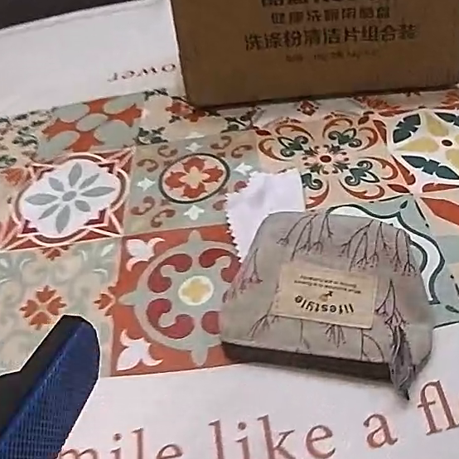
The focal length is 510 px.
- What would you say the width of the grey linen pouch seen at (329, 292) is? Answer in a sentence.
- Width-wise, the grey linen pouch seen at (329, 292) comes in at 0.096 m.
